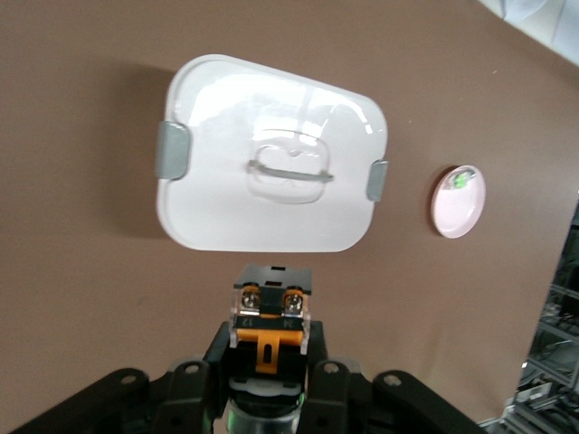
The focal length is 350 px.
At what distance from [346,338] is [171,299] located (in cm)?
42.3

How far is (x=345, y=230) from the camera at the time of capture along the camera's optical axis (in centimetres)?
55.2

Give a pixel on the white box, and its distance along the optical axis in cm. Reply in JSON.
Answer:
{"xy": [271, 173], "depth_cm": 46.4}

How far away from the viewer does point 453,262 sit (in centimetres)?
94.3

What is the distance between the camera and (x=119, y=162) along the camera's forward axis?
515 mm

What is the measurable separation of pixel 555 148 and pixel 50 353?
1.342 metres

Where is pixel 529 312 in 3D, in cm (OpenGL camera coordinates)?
(82.7, -31.9, -121.1)

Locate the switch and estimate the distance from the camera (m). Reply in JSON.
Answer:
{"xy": [271, 312], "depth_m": 0.128}

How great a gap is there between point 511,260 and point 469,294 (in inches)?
7.83

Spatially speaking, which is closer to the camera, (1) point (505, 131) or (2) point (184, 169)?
(2) point (184, 169)

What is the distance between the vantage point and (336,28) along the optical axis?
62.5 cm

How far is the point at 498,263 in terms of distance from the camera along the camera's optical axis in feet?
3.429

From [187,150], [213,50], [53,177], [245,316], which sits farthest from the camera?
[213,50]

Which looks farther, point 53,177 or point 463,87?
point 463,87

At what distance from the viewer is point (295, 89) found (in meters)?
0.453

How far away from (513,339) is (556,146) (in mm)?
656

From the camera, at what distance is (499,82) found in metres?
0.864

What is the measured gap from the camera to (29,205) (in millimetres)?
475

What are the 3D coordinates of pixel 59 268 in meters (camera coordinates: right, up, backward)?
(-0.341, -0.071, -0.509)
